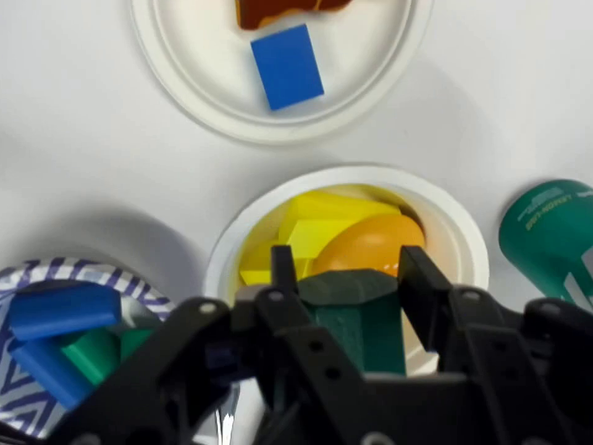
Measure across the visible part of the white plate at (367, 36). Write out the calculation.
True size ≈ 13.9 cm
Edges: (154, 72), (403, 72)
Size in pixels = 403 - 154 = 249 px
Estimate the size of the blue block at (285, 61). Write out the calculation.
True size ≈ 3.7 cm
Edges: (277, 33), (299, 102)
Size in pixels = √((299 - 277)² + (102 - 33)²) = 72 px
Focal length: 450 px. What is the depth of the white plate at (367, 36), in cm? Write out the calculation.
Depth = focal length × true size / size in pixels = 450 × 13.9 / 249 = 25.1 cm
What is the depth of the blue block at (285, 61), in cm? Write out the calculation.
Depth = focal length × true size / size in pixels = 450 × 3.7 / 72 = 23.1 cm
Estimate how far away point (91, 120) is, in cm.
26.4
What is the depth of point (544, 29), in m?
0.256
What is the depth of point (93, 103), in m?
0.260
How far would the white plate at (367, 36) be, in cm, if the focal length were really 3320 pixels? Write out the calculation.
Depth = focal length × true size / size in pixels = 3320 × 13.9 / 249 = 185.3 cm
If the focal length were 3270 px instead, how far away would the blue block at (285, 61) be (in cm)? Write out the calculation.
Depth = focal length × true size / size in pixels = 3270 × 3.7 / 72 = 168.0 cm
